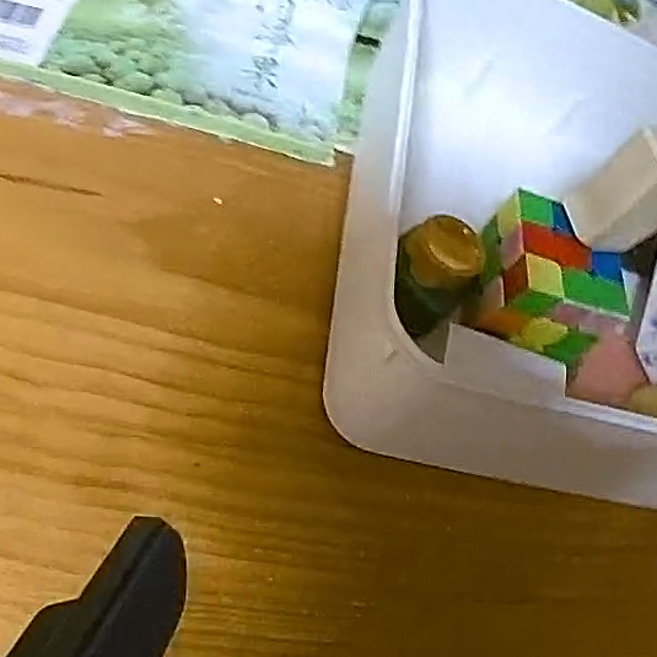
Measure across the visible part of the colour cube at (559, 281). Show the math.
Physical size ≈ 6.8 cm
Edges: (484, 252), (630, 310)
Size in the image = √((630 − 484)² + (310 − 252)²) = 157 px
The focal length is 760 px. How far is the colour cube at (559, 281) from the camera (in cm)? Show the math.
Depth = focal length × physical size ÷ size in the image = 760 × 6.8 ÷ 157 = 32.9 cm
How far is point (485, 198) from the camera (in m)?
0.40
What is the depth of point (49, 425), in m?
0.24
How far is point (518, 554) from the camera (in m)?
0.30
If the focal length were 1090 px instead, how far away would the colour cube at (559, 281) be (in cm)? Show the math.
Depth = focal length × physical size ÷ size in the image = 1090 × 6.8 ÷ 157 = 47.2 cm
